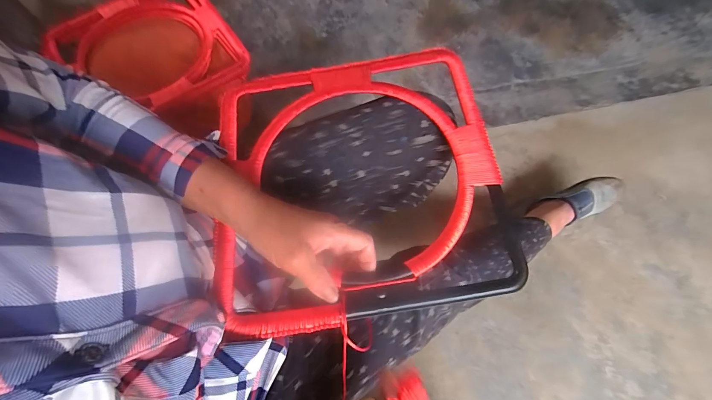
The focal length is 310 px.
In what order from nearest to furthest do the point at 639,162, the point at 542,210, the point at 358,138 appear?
the point at 358,138 < the point at 542,210 < the point at 639,162

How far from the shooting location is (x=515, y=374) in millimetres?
687

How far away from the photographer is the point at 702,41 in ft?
3.395

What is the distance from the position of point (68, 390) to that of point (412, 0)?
1.315 m

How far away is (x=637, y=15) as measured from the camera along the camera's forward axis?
106.7 centimetres

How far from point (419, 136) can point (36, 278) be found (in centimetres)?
36.1

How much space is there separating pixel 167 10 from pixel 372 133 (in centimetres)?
61.1

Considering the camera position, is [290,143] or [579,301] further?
[579,301]

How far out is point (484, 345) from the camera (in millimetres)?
706

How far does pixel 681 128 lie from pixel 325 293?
3.585 ft

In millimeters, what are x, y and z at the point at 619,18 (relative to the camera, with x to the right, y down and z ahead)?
(887, -611, 1056)

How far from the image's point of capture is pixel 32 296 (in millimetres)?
173

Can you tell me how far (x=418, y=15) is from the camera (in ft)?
3.437

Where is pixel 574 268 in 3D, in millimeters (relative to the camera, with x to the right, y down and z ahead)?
(528, 164, 756)

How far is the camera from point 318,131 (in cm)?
39.3

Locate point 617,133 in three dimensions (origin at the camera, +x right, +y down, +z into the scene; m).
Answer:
(0.713, -0.181, 0.856)

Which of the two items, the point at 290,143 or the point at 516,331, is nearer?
the point at 290,143

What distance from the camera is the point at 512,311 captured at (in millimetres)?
729

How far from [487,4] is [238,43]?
91.2 cm

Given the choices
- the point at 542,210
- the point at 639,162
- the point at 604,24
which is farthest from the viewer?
the point at 604,24

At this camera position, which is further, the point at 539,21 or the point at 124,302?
the point at 539,21

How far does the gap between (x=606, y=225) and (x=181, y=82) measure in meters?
1.012

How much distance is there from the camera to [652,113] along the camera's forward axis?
873mm
